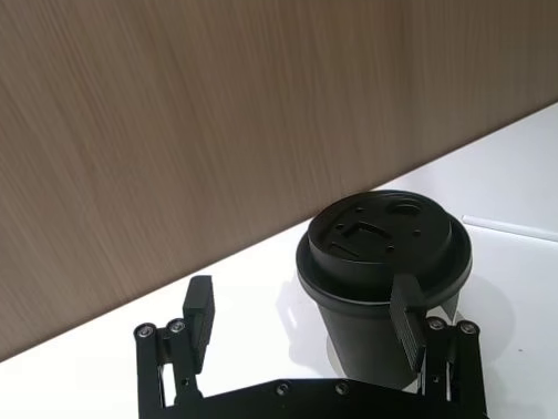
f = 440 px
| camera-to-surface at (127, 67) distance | 32.0 cm. |
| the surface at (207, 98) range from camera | 35.4 cm. |
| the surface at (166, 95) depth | 34.0 cm. |
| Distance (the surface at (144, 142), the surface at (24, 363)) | 20.4 cm. |
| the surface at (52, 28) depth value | 29.0 cm. |
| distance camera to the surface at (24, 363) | 35.8 cm. |
